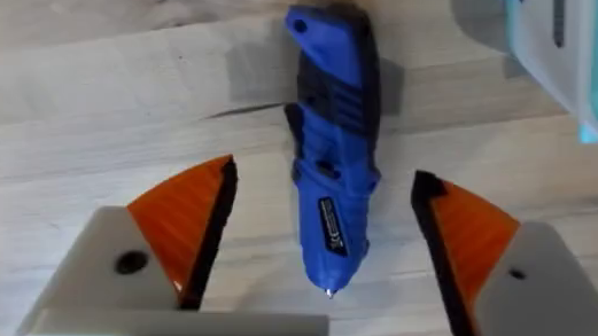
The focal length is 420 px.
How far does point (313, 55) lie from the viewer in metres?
0.215

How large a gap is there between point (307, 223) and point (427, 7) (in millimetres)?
152

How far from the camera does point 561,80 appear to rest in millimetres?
172

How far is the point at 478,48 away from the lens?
242 mm

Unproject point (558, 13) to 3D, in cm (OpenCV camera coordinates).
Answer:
(10.2, -6.1, 15.9)

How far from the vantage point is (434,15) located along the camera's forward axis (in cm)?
23.3

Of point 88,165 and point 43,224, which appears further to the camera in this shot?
point 43,224

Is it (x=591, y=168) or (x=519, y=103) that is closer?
(x=519, y=103)

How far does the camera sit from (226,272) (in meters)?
0.363

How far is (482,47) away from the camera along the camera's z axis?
242mm

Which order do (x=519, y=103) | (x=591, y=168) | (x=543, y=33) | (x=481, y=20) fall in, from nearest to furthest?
(x=543, y=33)
(x=481, y=20)
(x=519, y=103)
(x=591, y=168)

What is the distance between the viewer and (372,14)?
234 mm

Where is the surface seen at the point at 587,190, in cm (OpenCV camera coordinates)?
(21.1, 1.7, 29.8)

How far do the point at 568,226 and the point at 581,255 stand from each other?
3.8cm

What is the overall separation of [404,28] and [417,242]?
17.4 cm

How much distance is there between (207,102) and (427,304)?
0.867 ft

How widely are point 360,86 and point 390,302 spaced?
9.15 inches

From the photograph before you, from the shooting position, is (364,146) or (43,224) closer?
(364,146)

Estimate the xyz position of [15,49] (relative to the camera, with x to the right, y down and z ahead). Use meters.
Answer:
(-0.168, -0.070, 0.255)

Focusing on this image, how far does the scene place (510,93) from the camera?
0.844 feet

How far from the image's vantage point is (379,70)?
231 mm

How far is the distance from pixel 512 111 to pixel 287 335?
224mm

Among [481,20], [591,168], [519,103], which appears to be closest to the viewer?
[481,20]
